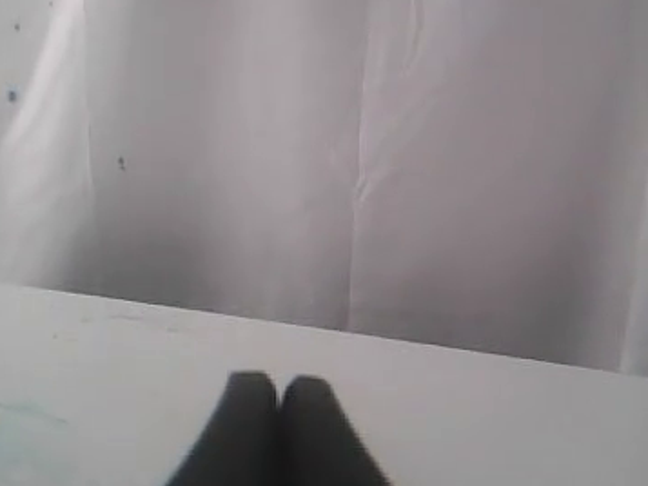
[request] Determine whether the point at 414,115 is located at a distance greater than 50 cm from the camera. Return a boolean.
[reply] True
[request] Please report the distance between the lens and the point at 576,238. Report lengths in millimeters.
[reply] 733 mm
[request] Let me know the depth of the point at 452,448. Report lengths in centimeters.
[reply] 62.2 cm
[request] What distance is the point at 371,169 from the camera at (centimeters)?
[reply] 72.6 cm
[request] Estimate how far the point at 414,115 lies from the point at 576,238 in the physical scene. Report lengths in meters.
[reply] 0.166 m
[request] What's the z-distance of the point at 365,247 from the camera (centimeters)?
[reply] 76.4 cm
